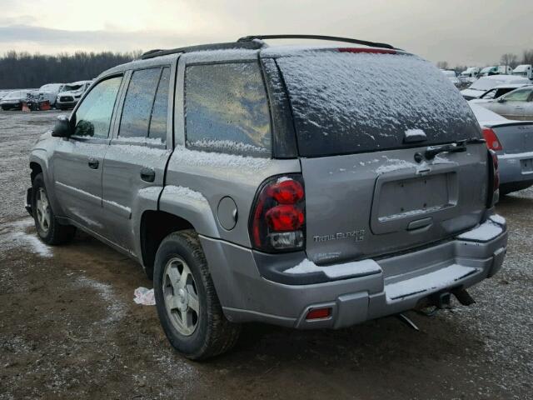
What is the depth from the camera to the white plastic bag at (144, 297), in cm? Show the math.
Opposite edges: (133, 298), (155, 298)
Physical span across the view ~ 17.1 cm
Apparent span = 155 - 133 = 22 px
Focal length ~ 530 px
Depth = focal length * physical span / apparent span = 530 * 17.1 / 22 = 412.0 cm
